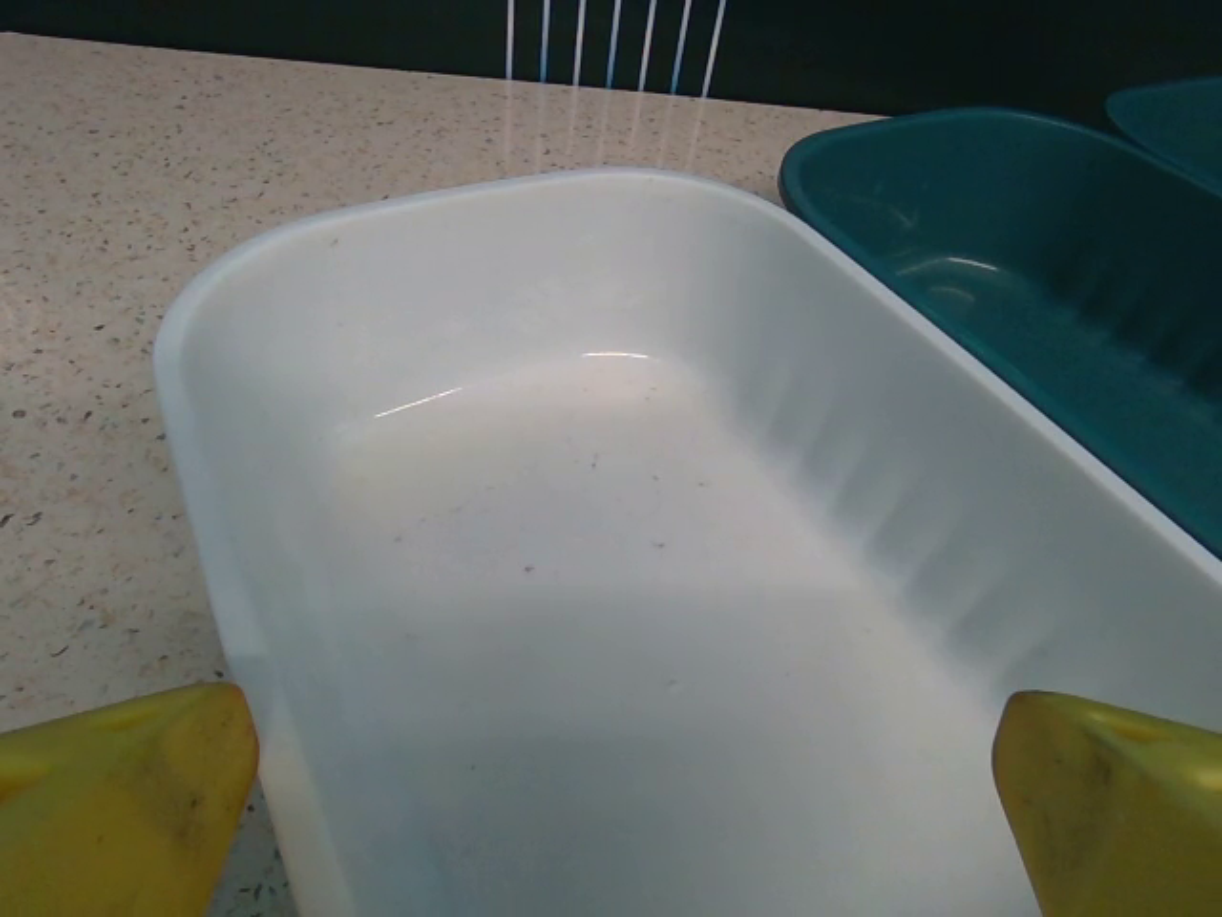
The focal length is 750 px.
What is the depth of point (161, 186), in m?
0.295
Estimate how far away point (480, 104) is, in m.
0.379
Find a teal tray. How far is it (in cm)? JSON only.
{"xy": [1062, 253], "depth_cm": 29.8}
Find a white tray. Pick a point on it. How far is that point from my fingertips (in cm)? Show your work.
Where the fingertips would meet: at (621, 730), depth: about 9.3 cm
White tray: at (642, 568), depth: about 19.8 cm
Forward = object depth - fingertip depth = 19.8 - 9.3 = 10.5 cm
Right of the fingertips: about 0.7 cm
Down from the fingertips: about -0.5 cm
Straight-line distance = sqrt(forward^2 + right^2 + down^2) = sqrt(10.5^2 + 0.7^2 + (-0.5)^2) = 10.5 cm
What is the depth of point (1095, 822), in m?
0.075
